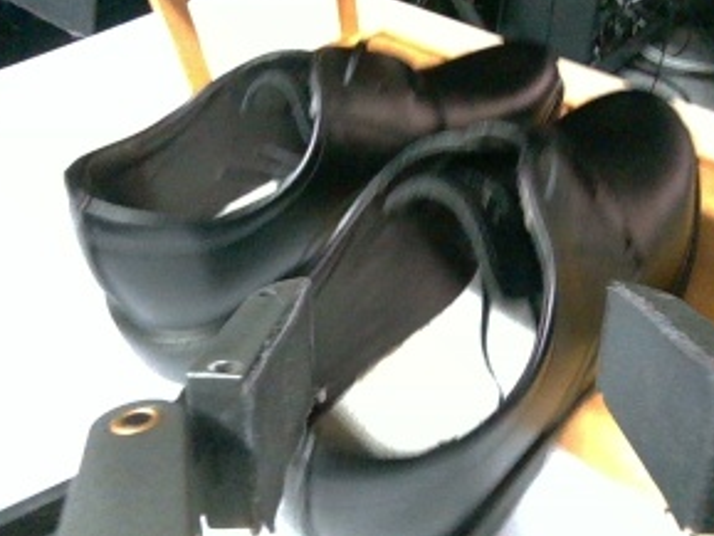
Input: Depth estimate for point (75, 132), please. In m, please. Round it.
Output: Depth: 0.41 m.
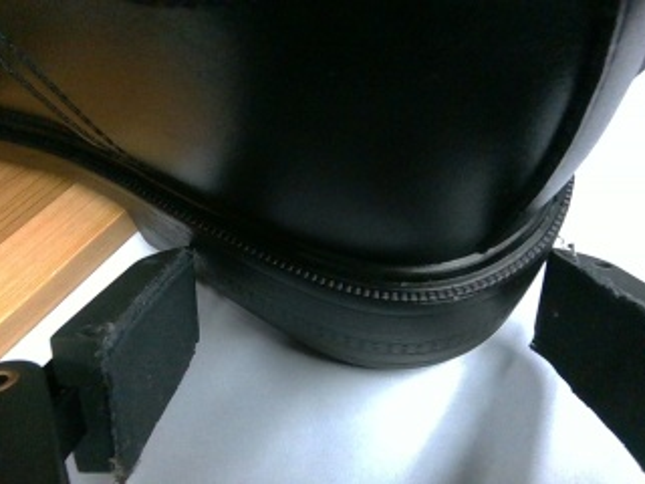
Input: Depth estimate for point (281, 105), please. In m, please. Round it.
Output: Depth: 0.07 m.
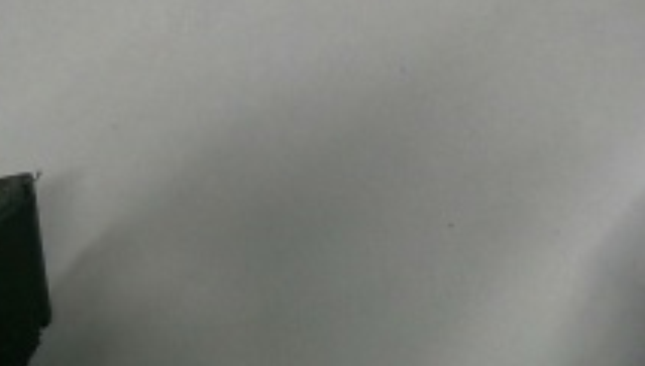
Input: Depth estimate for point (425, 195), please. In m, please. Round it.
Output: Depth: 0.11 m.
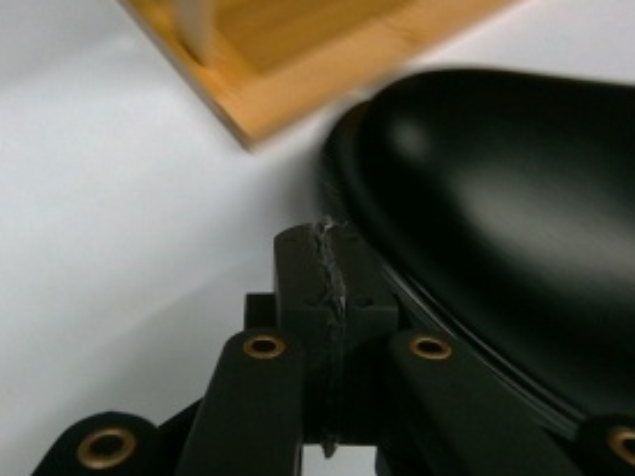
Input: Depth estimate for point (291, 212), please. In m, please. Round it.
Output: Depth: 0.17 m.
